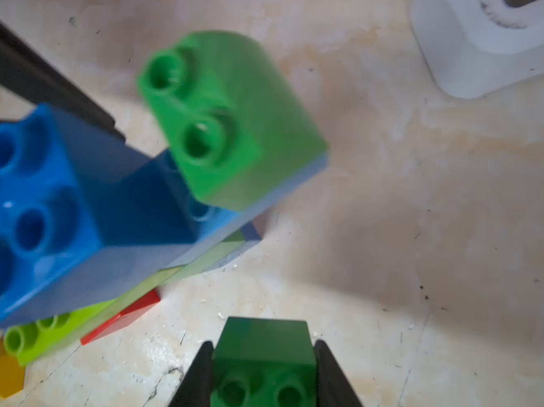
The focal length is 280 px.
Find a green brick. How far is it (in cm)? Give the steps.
Location: (264, 356)
Edges: (213, 367), (316, 373)
Size in pixels = √((316 - 213)² + (373 - 367)²) = 103 px
True size ≈ 3.0 cm
Depth = focal length × true size / size in pixels = 280 × 3.0 / 103 = 8.2 cm
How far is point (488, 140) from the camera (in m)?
0.153
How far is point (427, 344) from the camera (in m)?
0.150
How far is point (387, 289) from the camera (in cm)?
15.8
